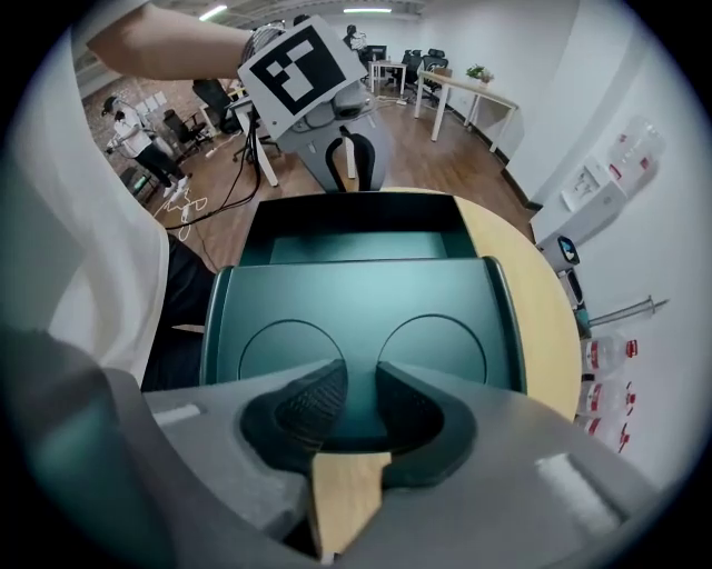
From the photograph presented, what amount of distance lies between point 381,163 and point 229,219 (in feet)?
5.15

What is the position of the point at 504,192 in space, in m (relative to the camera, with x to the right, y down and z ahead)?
(1.345, -0.840, 1.194)

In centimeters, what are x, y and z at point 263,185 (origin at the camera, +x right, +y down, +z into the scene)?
(-90.1, -87.1, 126.1)

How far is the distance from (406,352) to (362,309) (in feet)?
0.16

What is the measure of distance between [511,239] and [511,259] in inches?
1.82

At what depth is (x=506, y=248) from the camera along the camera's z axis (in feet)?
0.81

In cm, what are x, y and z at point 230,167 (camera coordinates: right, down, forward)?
(-163.3, -141.4, 151.4)

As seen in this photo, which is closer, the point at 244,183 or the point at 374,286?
the point at 374,286

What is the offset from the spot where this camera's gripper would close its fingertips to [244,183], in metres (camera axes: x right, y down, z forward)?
(-1.185, -1.034, 1.232)

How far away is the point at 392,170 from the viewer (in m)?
1.26

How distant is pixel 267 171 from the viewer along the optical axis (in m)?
1.11

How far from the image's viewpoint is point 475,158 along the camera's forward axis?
4.569 ft

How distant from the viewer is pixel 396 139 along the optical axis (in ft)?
4.86

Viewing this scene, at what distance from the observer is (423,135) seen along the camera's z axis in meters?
1.55

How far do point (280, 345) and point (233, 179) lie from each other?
2216 millimetres

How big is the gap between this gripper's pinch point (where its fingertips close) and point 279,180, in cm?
166.1

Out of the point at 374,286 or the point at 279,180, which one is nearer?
the point at 374,286

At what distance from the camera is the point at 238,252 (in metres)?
1.05

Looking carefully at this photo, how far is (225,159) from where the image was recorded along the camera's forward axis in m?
1.62

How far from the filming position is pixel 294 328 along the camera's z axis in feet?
0.40

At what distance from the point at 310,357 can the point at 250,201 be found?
1602 mm

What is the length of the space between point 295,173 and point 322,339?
1630 mm
